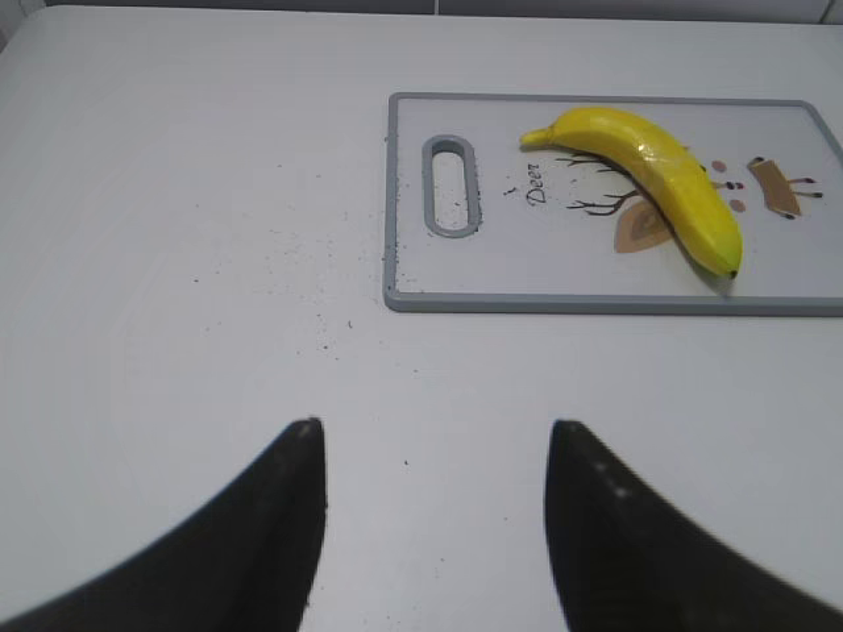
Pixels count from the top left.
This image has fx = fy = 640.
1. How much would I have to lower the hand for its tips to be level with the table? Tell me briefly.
The drop is 210 millimetres.
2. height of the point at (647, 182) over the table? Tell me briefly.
It's 19 millimetres up.
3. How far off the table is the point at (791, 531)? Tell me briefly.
Its height is 0 millimetres.
